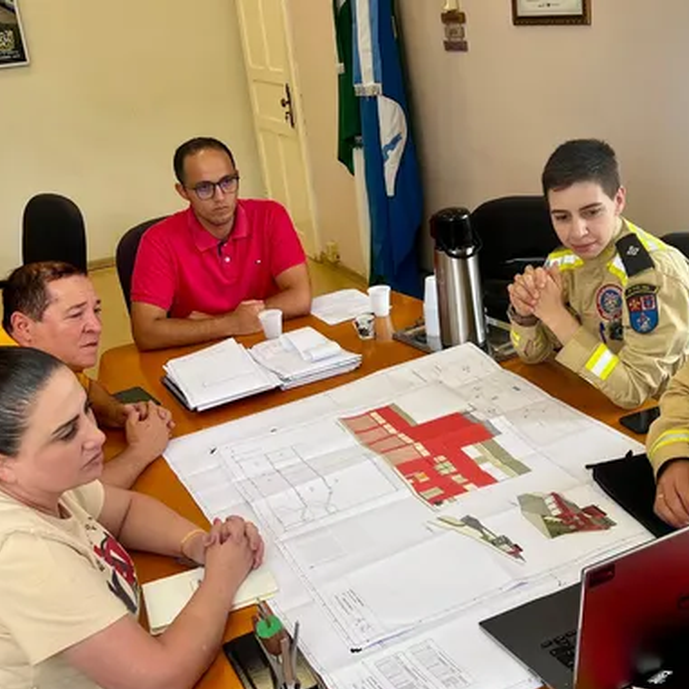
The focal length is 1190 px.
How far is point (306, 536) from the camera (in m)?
1.98
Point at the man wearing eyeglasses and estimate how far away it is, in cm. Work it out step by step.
Pixel: (216, 259)
Opposite edges: (187, 344), (234, 158)
Apparent span = √((234 - 187)² + (344 - 158)²) = 192 px
Physical span ≈ 52.2 cm
Depth = focal length · physical span / apparent span = 1190 · 52.2 / 192 = 323.5 cm
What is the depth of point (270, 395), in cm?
258.9
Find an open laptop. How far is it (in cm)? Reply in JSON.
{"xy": [657, 595], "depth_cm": 149.4}
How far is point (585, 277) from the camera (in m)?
2.56
